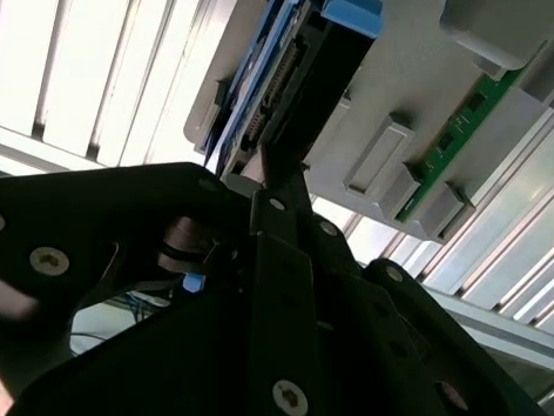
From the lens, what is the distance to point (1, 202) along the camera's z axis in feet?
0.255

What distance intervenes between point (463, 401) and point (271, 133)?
92 mm

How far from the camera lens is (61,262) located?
0.073 m

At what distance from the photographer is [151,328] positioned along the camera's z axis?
0.074m

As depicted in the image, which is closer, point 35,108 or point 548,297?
point 35,108

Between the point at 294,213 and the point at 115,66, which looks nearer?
the point at 294,213

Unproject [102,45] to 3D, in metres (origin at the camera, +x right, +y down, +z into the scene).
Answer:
(-0.107, -0.100, 0.277)

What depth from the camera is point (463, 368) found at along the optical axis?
0.105 m

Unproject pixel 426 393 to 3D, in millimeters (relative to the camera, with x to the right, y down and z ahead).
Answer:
(25, 30, 79)

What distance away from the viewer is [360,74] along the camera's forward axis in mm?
286

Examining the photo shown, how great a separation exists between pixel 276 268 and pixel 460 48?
0.243 m

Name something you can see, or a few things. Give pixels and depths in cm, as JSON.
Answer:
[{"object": "disk", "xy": [303, 58], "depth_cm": 13.9}]

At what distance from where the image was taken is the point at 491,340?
0.427 metres

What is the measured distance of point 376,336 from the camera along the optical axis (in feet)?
0.282

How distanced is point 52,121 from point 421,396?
0.300 metres

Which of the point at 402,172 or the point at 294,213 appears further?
the point at 402,172

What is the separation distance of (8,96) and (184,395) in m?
0.297

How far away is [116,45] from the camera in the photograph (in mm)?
277
